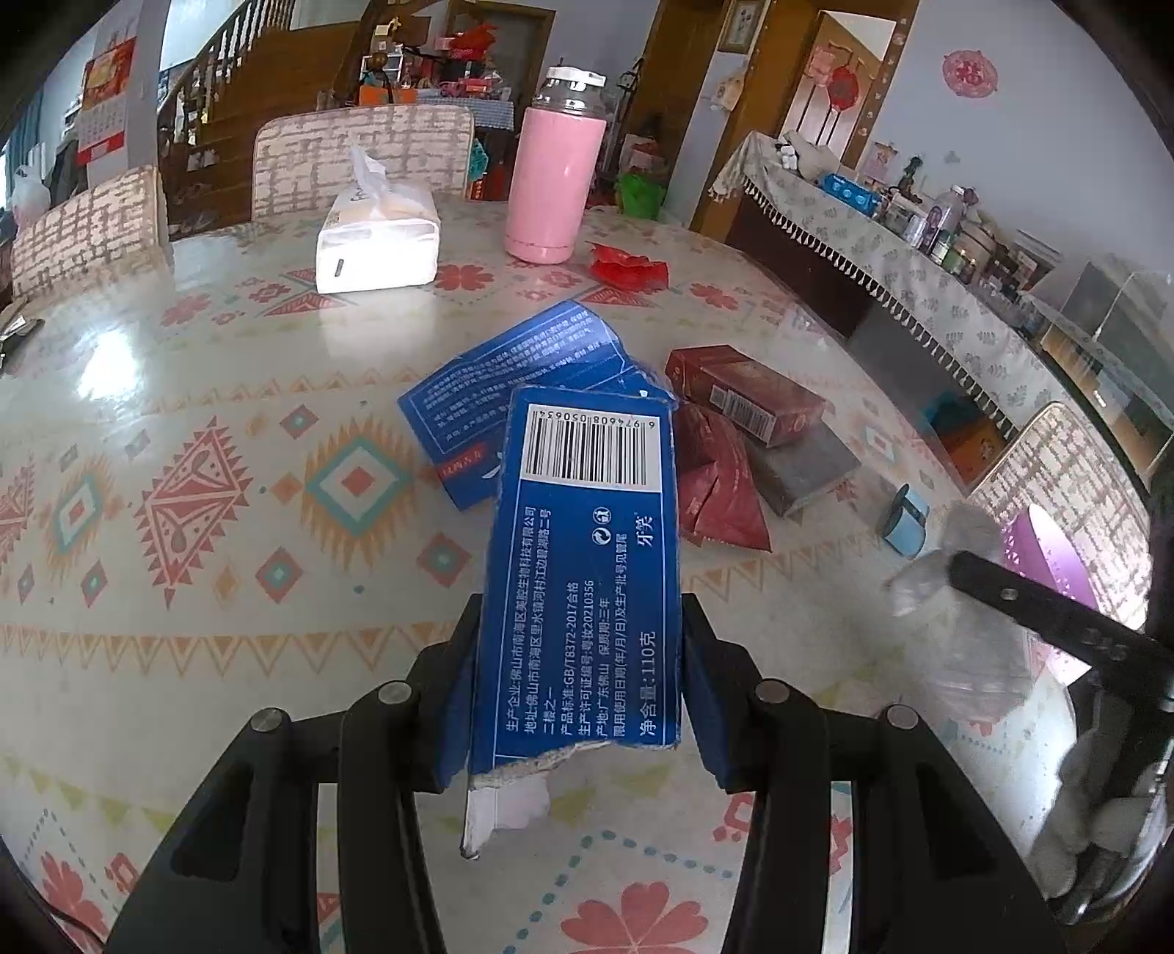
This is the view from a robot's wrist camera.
> If the camera focused exactly on the red packet at pixel column 629, row 273, would the red wrapper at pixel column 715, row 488 be blurred because it lies behind the focus or in front of the focus?
in front of the focus
> Once the picture is given a quarter turn to the left, is the red packet at pixel column 629, row 273 positioned lower or higher than the white tissue pack?
higher
> Would the white tissue pack appear on the right or left if this photo were shown mirrored?
right
